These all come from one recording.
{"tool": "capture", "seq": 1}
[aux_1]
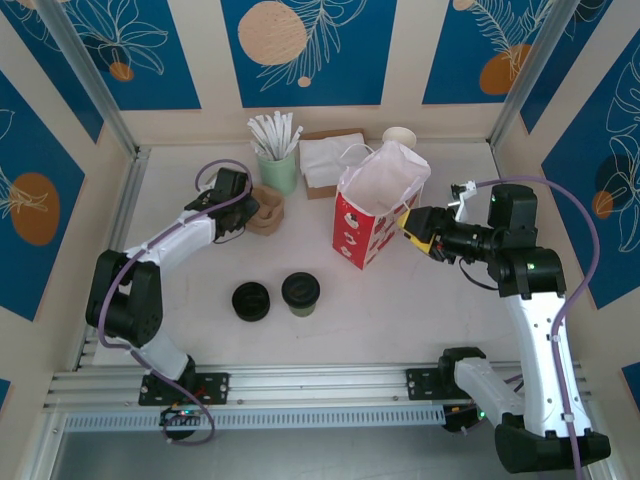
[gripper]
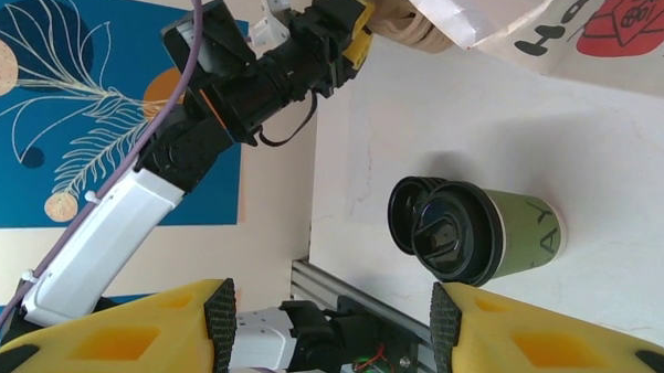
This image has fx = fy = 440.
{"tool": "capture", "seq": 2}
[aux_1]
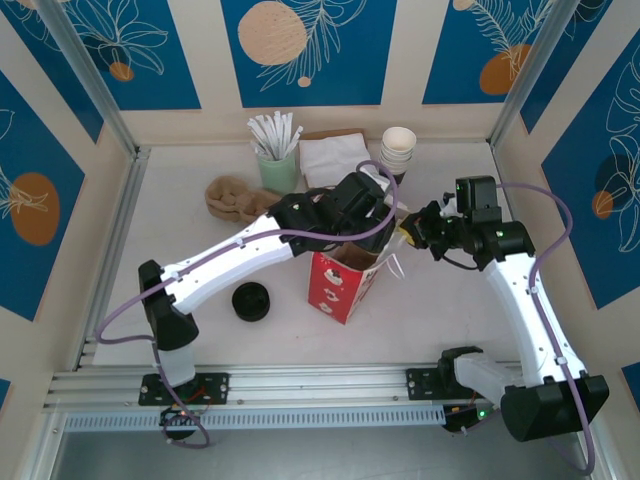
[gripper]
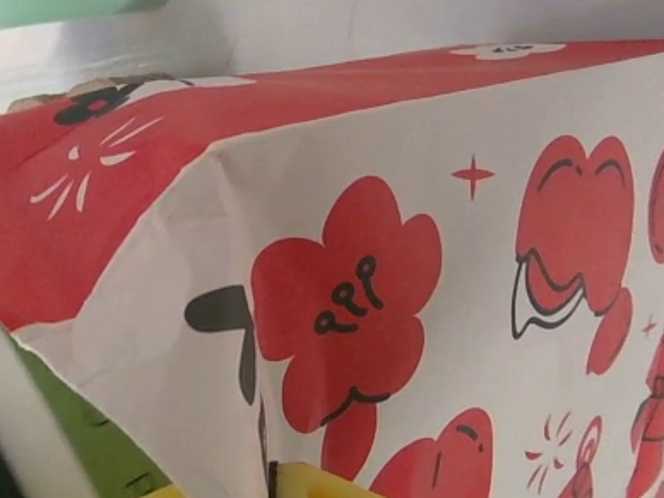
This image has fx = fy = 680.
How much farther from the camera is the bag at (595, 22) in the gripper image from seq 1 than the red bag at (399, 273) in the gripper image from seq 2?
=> 5.2cm.
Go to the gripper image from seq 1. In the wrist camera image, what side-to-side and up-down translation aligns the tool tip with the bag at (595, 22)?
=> 10.2cm to the right; 3.9cm up.
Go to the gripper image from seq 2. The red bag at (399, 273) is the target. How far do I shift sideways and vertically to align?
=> 2.2cm to the right; 1.8cm up.
